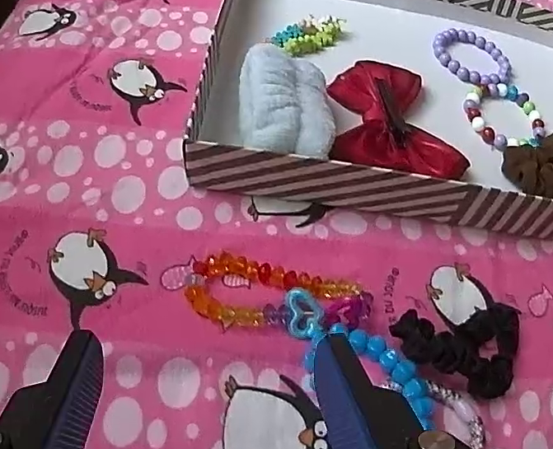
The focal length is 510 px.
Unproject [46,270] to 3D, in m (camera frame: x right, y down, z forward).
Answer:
(-0.113, 0.023, 0.234)

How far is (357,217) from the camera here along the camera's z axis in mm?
271

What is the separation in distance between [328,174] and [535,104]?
0.21 metres

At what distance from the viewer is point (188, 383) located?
8.28 inches

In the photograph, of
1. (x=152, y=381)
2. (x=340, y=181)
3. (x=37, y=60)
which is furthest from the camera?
(x=37, y=60)

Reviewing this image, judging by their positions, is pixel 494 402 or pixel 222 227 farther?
pixel 222 227

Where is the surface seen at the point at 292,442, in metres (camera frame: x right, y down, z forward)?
(0.009, 0.092, 0.202)

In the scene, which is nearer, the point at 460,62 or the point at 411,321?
the point at 411,321

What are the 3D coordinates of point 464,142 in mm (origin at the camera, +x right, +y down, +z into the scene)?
(123, -52, 314)

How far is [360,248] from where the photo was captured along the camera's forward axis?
0.26 metres

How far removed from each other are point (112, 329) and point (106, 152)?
111 mm

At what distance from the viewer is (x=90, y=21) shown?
0.34 meters

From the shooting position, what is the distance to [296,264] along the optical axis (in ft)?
0.82

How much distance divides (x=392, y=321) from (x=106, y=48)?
26.4cm

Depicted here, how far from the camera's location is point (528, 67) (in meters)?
0.38

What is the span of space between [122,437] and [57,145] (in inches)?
6.83

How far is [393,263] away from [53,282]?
171 millimetres

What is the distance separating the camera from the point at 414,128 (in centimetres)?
29.7

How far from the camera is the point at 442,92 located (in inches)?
13.42

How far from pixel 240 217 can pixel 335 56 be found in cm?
15.8

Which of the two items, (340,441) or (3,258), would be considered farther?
(3,258)

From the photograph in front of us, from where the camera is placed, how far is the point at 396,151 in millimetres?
281

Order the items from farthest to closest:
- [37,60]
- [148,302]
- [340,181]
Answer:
[37,60] > [340,181] > [148,302]
